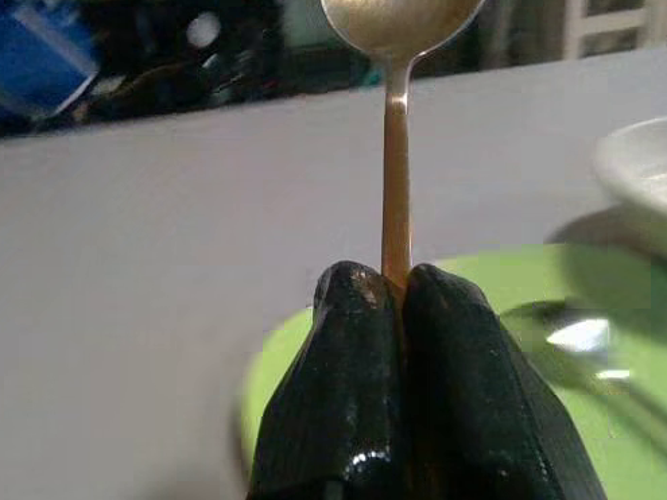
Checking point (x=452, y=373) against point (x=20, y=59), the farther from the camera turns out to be point (x=20, y=59).
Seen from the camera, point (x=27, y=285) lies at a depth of 37.4 cm.
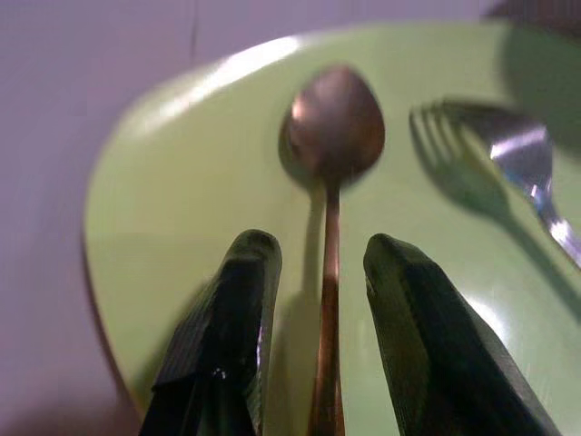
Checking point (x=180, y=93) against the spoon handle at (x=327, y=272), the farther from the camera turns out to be point (x=180, y=93).
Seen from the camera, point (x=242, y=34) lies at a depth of 18.8 cm.
